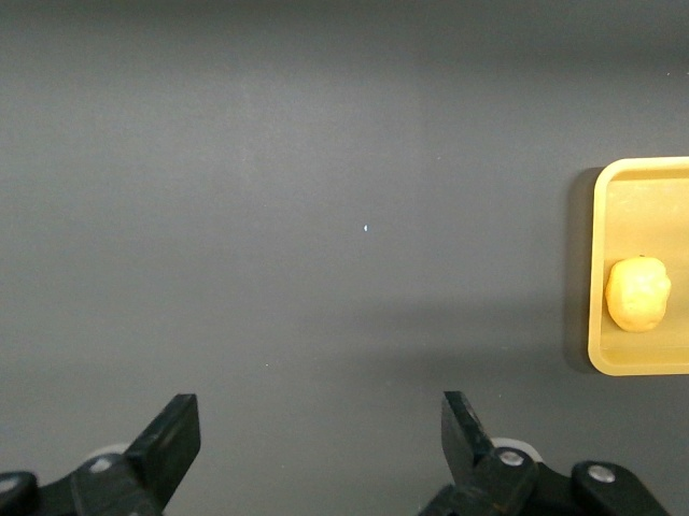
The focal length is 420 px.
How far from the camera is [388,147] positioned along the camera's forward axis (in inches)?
19.96

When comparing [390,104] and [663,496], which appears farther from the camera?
[663,496]

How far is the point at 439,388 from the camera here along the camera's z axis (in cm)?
54.0

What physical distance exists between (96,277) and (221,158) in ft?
0.73

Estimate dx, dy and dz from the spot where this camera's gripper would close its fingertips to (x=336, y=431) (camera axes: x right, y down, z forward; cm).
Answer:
(-0.5, 16.1, 38.5)

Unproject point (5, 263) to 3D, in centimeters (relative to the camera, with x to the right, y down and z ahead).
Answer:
(-43.7, 0.2, 52.8)

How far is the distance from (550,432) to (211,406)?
0.45 m

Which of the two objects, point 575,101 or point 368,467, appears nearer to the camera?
point 575,101

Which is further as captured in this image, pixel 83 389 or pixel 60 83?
pixel 83 389

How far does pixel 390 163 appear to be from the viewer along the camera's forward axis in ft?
1.67

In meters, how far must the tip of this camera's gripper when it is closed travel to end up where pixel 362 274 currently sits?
0.36

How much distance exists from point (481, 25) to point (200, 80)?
341mm

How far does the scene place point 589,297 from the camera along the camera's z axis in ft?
1.72

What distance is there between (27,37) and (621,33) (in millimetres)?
706

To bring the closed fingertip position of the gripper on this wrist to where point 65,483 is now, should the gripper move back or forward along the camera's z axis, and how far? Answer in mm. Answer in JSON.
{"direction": "back", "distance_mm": 59}

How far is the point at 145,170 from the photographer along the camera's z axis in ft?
1.68

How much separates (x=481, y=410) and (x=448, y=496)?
19.85 inches

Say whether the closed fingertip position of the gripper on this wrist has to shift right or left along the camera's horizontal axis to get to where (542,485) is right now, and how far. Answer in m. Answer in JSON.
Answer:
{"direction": "right", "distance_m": 0.057}

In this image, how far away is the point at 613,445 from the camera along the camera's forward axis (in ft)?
1.79

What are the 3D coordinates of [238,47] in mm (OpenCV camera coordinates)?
(-131, -257, 496)

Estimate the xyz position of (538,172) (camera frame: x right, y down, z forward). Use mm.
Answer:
(233, -110, 507)

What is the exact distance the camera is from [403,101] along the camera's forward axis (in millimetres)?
501

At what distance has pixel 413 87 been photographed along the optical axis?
49.9 cm

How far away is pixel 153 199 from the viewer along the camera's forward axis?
51.7 centimetres

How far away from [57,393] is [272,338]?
29.9 cm
